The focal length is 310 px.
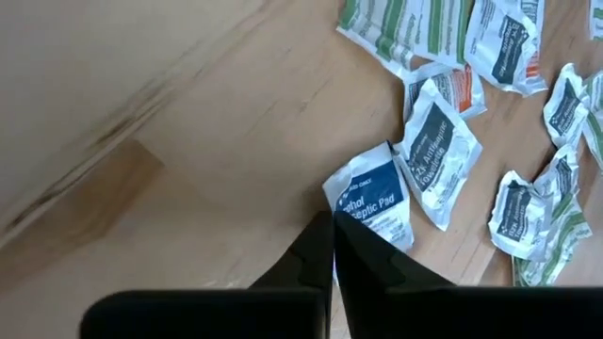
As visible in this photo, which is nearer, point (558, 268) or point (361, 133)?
point (361, 133)

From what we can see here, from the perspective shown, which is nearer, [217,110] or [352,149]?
[217,110]

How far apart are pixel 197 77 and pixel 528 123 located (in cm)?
20.1

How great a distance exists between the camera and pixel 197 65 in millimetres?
89

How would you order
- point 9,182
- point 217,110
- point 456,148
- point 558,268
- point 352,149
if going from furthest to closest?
point 558,268 → point 456,148 → point 352,149 → point 217,110 → point 9,182

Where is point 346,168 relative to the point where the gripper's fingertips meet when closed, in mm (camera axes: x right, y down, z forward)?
(5, -19, 7)

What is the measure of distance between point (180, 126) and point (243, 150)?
2.0 centimetres

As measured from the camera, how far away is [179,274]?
9.1cm

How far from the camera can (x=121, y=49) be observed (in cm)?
7.9

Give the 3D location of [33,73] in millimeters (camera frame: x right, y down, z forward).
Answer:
(-64, -22, 71)

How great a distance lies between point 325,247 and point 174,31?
72mm

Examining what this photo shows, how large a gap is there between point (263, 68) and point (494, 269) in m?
0.183

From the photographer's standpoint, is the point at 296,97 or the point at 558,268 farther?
the point at 558,268

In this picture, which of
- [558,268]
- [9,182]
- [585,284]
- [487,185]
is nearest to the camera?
[9,182]

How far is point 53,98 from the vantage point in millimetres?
73

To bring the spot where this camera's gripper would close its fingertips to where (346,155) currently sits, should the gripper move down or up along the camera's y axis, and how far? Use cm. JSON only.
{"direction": "up", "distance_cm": 2.4}

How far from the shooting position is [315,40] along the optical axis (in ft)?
0.355

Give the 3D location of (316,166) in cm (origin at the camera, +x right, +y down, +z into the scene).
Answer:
(0.4, -0.1, 11.3)

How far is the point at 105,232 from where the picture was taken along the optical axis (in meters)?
0.081

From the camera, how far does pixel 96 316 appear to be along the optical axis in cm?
3.5

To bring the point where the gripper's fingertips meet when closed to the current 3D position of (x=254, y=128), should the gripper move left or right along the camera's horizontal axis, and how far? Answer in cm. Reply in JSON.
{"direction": "left", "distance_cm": 2.7}

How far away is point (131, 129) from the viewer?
0.082 metres

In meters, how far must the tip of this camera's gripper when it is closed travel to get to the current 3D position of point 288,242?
0.018

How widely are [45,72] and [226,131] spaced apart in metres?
0.045

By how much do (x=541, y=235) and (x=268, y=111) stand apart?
0.697 ft

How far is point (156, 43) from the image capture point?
3.28 inches

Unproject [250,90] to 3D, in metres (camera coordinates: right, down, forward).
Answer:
(-0.018, -0.025, 0.098)
